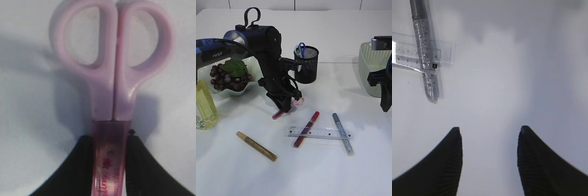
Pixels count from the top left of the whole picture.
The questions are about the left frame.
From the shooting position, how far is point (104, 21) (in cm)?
10.2

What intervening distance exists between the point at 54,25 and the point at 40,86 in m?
0.027

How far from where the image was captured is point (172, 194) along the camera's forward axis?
0.072 meters

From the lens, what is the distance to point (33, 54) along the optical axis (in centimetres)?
10.4

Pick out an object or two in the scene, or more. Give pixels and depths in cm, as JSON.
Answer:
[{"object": "pink scissors", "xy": [112, 66], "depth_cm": 10.6}]

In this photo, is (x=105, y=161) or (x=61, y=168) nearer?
(x=61, y=168)

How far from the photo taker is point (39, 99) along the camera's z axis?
0.362ft

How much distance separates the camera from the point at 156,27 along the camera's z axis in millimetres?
106

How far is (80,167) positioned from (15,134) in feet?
0.135

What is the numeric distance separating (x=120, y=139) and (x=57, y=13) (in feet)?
0.208

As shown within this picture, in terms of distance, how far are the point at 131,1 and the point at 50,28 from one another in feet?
0.119

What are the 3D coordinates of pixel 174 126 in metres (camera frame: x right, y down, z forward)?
(0.039, 0.015, 0.124)

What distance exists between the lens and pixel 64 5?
100mm

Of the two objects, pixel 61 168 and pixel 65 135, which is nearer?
pixel 61 168

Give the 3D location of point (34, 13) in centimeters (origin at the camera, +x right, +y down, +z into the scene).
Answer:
(-2.6, -3.4, 10.0)

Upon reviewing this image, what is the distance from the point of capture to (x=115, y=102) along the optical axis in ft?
0.368

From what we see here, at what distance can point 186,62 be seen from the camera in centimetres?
11.5
